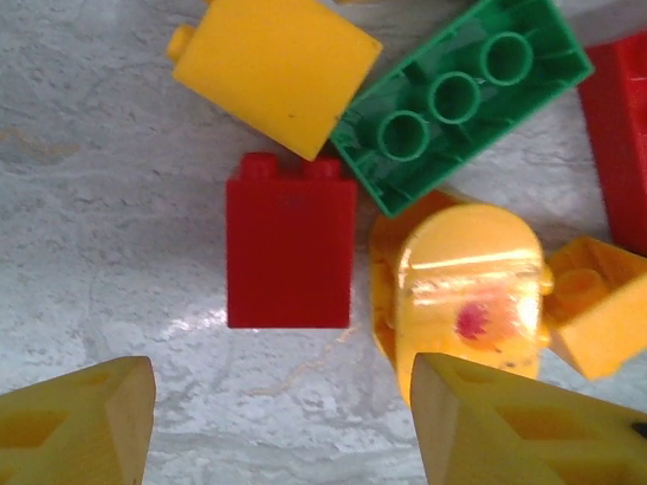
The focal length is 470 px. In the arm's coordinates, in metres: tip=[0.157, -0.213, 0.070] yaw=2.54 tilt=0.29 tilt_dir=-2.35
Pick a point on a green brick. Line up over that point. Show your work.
Green brick: at (506, 57)
Spot straight below the gripper: (275, 324)
Offset right in the image ≈ 0.061 m
Offset up in the image ≈ 0.069 m
Image right, in the arm's axes = (cos(yaw), sin(yaw)) = (cos(2.54), sin(2.54)) = (-0.824, 0.566)
Image up, in the arm's axes = (-sin(yaw), cos(yaw)) = (-0.566, -0.824)
Move = offset right · image right + offset up · image up = 0.061 · (-0.824, 0.566) + 0.069 · (-0.566, -0.824) = (-0.089, -0.022) m
Goal = tip + move = (0.157, -0.213) + (-0.089, -0.022) = (0.068, -0.235) m
Distance to move = √((-0.089)² + (-0.022)²) = 0.092 m
Lined up before moving (within 0.02 m)? 0.092 ≥ 0.02, so no
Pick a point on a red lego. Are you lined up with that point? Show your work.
Red lego: at (290, 220)
Spot straight below the gripper: (275, 324)
Offset right in the image ≈ 0.004 m
Offset up in the image ≈ 0.028 m
Image right, in the arm's axes = (cos(yaw), sin(yaw)) = (cos(2.54), sin(2.54)) = (-0.824, 0.566)
Image up, in the arm's axes = (-sin(yaw), cos(yaw)) = (-0.566, -0.824)
Move = offset right · image right + offset up · image up = 0.004 · (-0.824, 0.566) + 0.028 · (-0.566, -0.824) = (-0.019, -0.021) m
Goal = tip + move = (0.157, -0.213) + (-0.019, -0.021) = (0.138, -0.234) m
Distance to move = √((-0.019)² + (-0.021)²) = 0.028 m
Lined up (within 0.02 m)? 0.028 ≥ 0.02, so no
